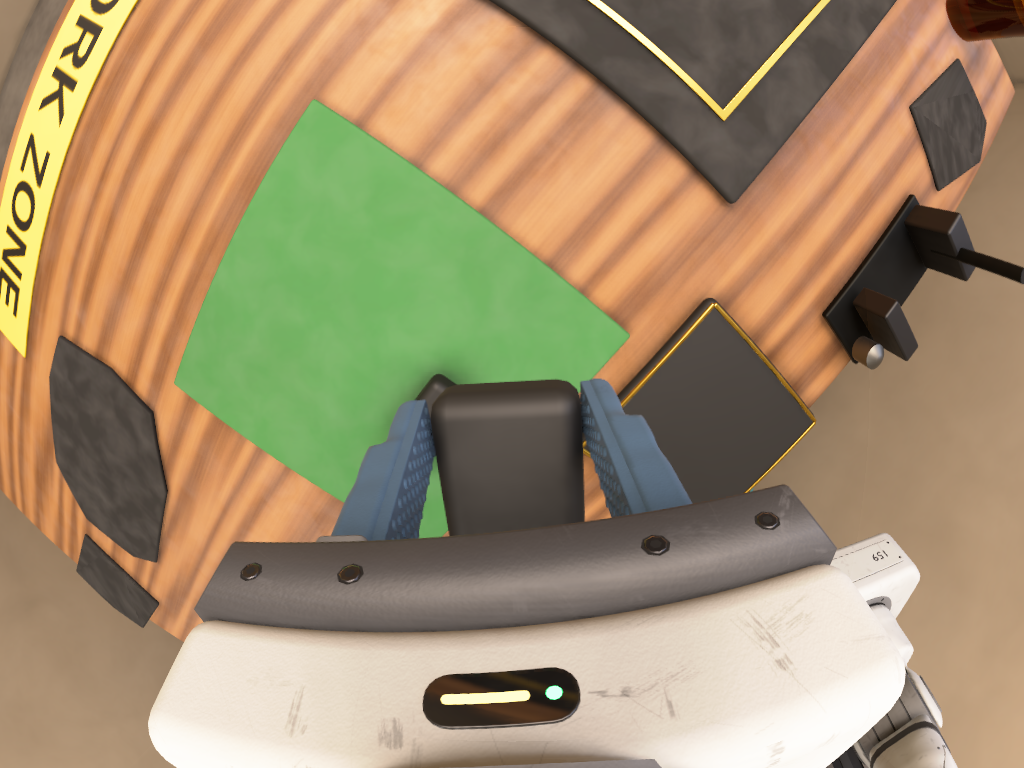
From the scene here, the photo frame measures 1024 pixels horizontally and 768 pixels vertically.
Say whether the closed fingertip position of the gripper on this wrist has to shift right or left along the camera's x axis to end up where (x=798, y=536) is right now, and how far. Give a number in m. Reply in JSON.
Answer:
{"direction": "right", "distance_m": 0.049}

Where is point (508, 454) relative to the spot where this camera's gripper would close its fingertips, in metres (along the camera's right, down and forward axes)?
(0.001, 0.012, -0.015)

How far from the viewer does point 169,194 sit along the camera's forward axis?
1.106 ft

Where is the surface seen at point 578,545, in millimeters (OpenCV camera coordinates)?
(11, 26, 70)

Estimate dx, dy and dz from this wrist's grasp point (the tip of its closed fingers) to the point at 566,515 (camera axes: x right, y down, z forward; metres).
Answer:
(0.021, 0.035, -0.011)

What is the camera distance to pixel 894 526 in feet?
2.61

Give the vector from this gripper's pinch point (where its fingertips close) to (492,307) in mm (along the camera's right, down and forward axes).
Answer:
(-15, -78, 232)

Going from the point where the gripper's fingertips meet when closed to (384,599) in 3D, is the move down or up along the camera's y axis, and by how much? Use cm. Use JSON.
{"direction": "down", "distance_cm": 2.2}

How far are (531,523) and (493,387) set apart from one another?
0.05 meters

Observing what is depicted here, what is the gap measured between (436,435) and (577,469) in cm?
4.9

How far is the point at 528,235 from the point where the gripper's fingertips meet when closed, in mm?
255

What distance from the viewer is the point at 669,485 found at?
3.90 inches

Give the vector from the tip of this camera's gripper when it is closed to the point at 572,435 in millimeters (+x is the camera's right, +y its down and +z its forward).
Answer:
(22, 6, -17)

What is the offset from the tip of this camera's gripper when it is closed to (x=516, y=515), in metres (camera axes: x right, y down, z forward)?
(0.004, 0.035, -0.009)

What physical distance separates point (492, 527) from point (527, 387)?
0.05 metres

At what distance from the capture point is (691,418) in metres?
0.43

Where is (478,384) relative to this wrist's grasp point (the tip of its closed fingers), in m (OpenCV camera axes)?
(-0.010, -0.011, -0.003)

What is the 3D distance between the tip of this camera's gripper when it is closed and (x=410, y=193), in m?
0.27

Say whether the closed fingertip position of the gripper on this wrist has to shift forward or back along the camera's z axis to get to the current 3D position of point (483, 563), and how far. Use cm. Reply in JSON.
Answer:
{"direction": "back", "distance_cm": 9.5}

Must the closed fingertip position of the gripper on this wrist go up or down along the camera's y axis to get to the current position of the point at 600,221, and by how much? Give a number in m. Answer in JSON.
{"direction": "up", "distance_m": 0.152}
